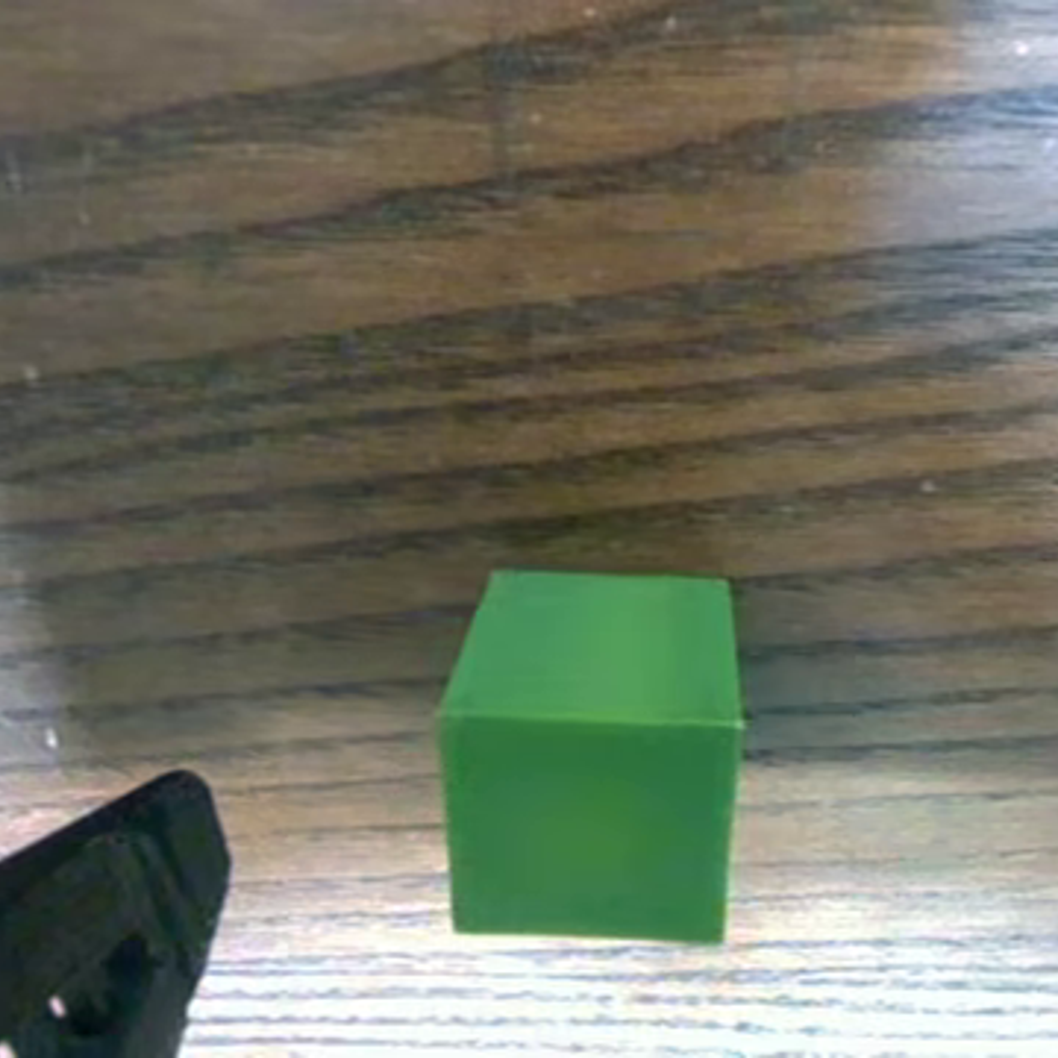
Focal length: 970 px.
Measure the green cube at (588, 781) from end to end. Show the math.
True size ≈ 3.5 cm
Endpoints: (582, 933), (597, 578)
Size in the image = √((597 - 582)² + (933 - 578)²) = 355 px
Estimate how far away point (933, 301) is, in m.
0.091
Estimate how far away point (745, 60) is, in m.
0.083
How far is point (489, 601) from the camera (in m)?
0.098
